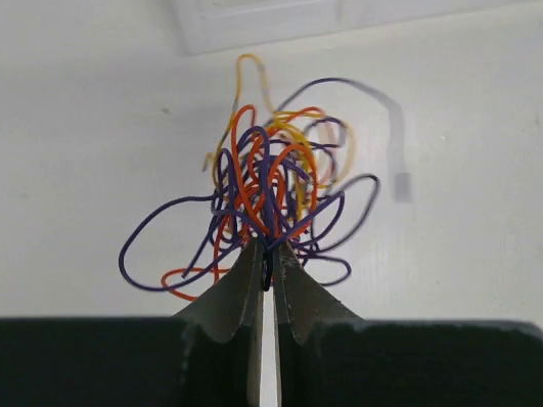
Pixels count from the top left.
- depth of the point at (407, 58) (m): 0.306
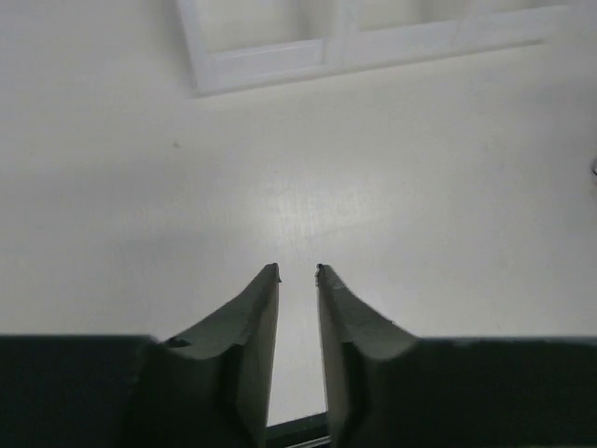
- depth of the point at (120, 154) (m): 0.308
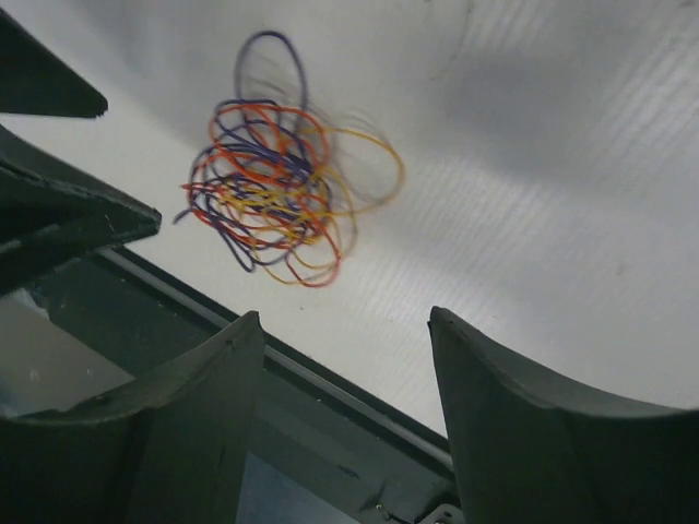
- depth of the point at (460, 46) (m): 0.169
